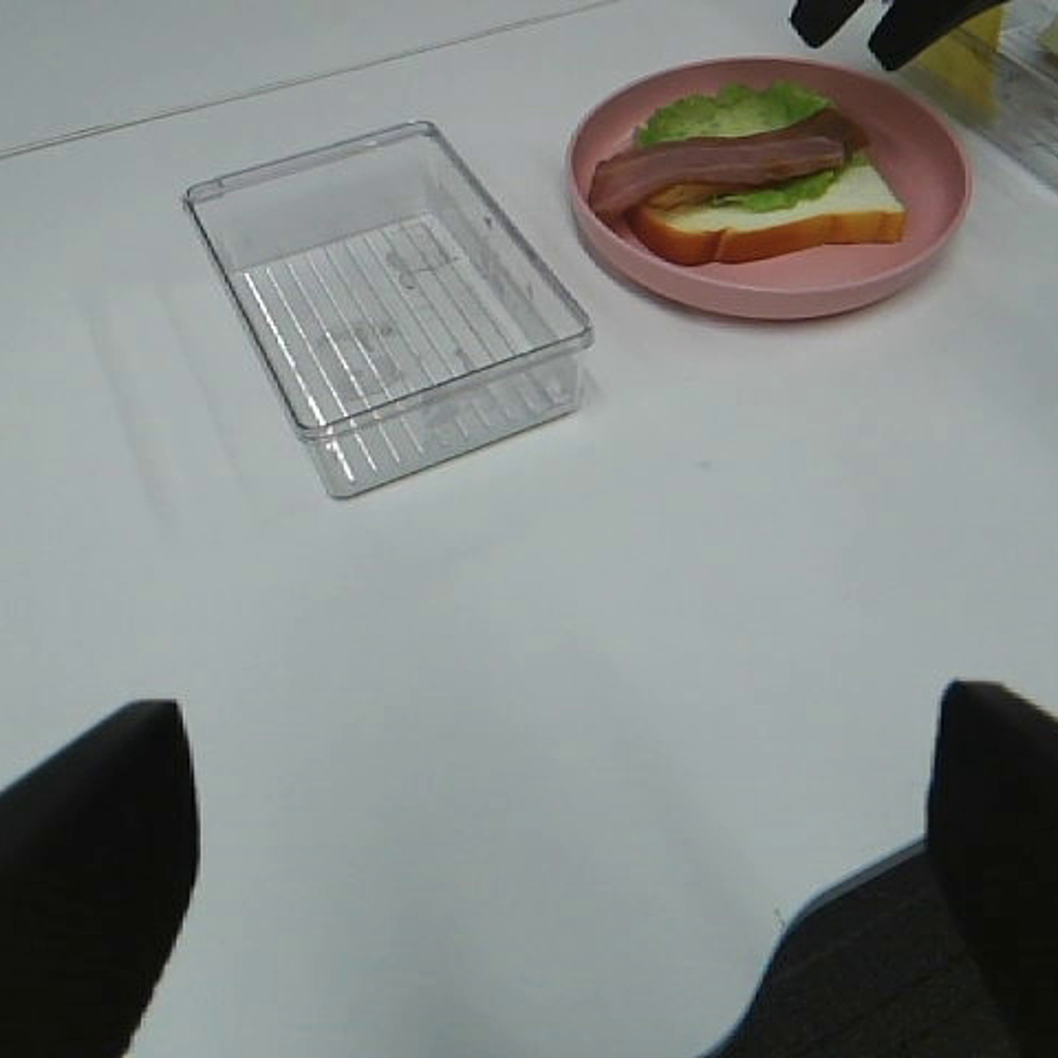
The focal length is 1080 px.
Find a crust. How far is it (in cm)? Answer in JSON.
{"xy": [876, 225], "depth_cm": 56.1}
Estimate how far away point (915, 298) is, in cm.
54.6
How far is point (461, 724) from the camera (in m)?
0.396
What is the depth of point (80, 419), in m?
0.501
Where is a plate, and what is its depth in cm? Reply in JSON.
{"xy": [821, 281], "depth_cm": 54.9}
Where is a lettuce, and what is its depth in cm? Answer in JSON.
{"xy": [739, 111], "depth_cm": 60.6}
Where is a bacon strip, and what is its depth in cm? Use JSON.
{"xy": [821, 142], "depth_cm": 57.4}
